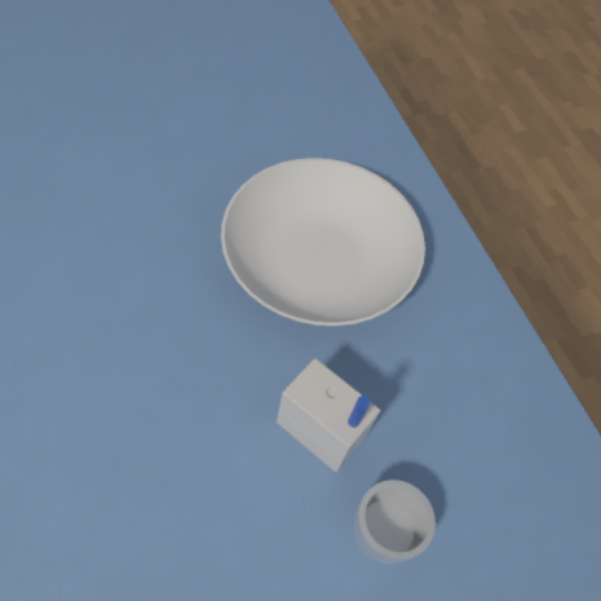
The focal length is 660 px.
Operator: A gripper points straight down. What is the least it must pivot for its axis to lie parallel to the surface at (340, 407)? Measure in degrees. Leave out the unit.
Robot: 90
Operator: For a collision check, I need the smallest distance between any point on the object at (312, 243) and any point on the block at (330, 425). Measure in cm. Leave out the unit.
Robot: 4.4
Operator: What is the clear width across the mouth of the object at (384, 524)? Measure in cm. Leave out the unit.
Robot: 4.7
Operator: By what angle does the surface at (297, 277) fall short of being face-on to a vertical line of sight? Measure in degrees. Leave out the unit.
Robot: 0
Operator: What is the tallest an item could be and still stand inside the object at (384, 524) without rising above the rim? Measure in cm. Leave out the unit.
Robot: 3.5
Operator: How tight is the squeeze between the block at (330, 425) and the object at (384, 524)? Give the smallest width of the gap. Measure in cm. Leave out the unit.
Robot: 3.0
